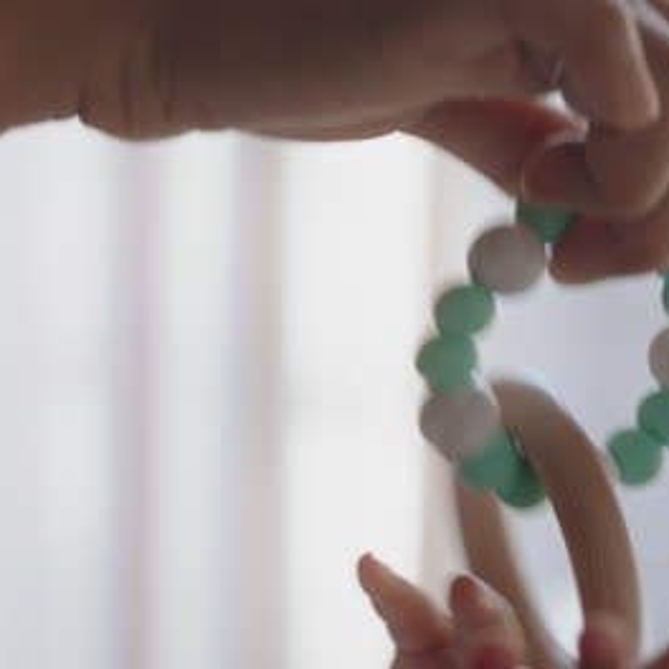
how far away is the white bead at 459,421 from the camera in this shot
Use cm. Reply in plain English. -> Somewhere near 43.2 centimeters.
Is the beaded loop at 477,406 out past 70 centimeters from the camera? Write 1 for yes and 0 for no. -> 0
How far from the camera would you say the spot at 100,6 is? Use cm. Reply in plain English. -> About 43.5 centimeters.
